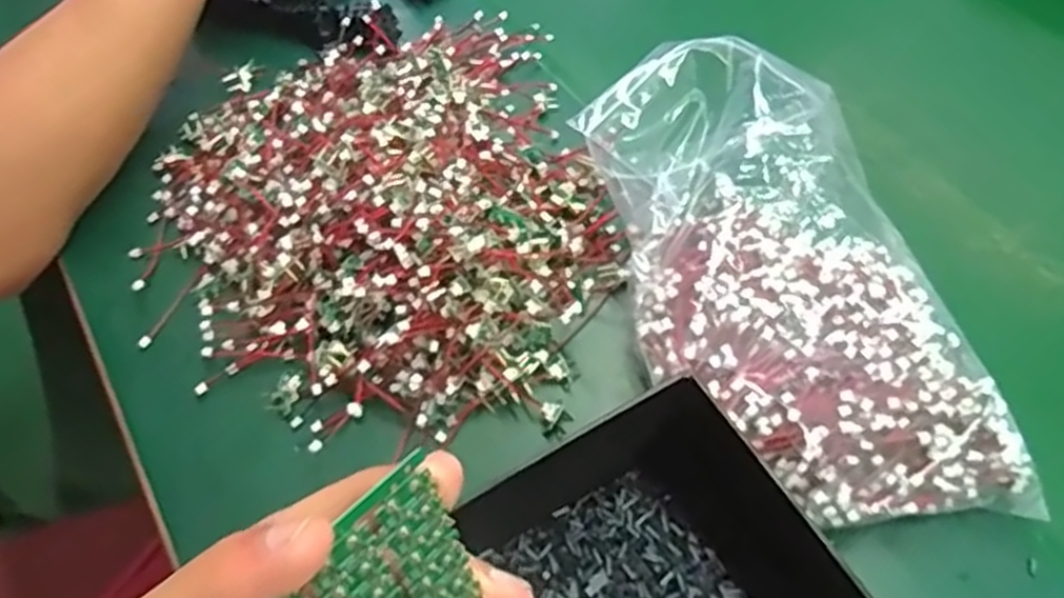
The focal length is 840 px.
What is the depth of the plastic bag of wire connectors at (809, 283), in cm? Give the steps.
Endpoints: (658, 47), (920, 517)
Physical size ≈ 23.9 cm
Size in pixels = √((920 − 658)² + (517 − 47)²) = 538 px
Distance = focal length × physical size ÷ size in pixels = 840 × 23.9 ÷ 538 = 37.3 cm
